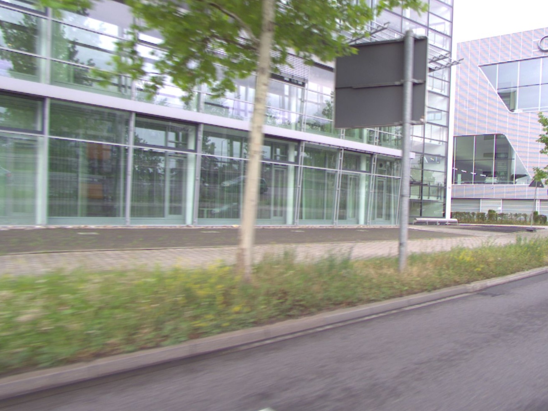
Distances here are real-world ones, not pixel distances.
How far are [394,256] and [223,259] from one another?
441 cm

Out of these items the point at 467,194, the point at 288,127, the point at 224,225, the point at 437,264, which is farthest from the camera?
the point at 467,194

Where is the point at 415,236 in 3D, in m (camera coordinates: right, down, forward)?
(5.59, 1.18, 16.16)

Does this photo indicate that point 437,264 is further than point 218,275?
Yes

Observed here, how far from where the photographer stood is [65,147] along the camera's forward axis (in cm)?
1409

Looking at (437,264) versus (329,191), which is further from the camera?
(329,191)

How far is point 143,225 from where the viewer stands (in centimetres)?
1535

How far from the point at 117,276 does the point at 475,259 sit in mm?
8189

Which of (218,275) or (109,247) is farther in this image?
(109,247)

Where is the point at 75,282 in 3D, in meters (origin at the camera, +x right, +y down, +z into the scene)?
(-2.27, 0.85, 4.90)

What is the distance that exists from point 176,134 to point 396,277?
43.0 feet

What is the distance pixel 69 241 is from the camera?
33.4ft

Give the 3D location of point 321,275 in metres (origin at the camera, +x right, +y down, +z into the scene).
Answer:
(0.78, 1.10, 6.76)

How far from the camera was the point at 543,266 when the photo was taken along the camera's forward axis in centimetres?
1058

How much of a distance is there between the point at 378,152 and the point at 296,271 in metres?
17.3

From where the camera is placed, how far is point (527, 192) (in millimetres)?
51338

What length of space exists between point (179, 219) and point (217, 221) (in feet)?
5.76

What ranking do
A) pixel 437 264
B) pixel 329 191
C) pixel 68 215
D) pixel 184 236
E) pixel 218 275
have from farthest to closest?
1. pixel 329 191
2. pixel 68 215
3. pixel 184 236
4. pixel 437 264
5. pixel 218 275

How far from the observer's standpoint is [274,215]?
23.0 meters

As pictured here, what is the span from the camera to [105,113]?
1545 cm

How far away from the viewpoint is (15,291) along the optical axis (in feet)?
16.3

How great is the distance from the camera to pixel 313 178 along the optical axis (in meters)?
21.9

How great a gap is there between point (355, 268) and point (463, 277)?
262 centimetres
